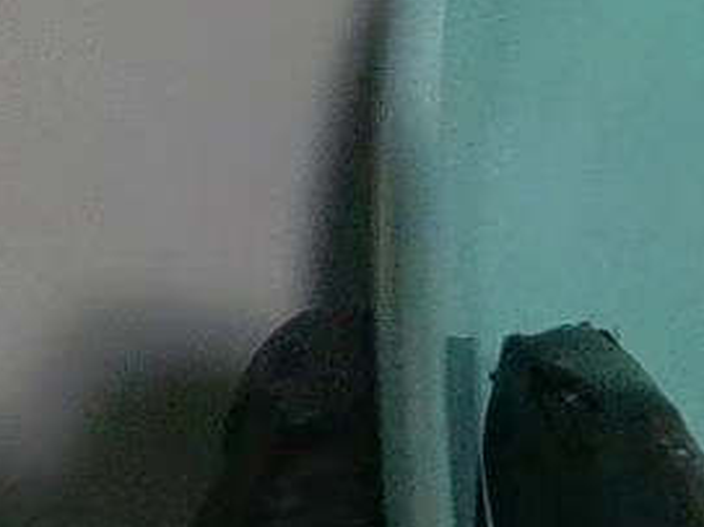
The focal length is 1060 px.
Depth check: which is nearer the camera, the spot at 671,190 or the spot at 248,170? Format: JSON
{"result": "spot at 248,170"}
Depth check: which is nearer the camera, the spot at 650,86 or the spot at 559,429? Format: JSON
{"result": "spot at 559,429"}
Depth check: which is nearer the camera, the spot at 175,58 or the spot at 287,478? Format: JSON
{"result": "spot at 287,478"}
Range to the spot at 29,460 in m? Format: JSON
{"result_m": 0.097}
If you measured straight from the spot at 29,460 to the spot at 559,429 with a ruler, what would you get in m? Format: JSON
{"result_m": 0.050}
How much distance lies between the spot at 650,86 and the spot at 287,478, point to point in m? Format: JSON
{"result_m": 0.092}
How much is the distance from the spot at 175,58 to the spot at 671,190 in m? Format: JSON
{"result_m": 0.071}
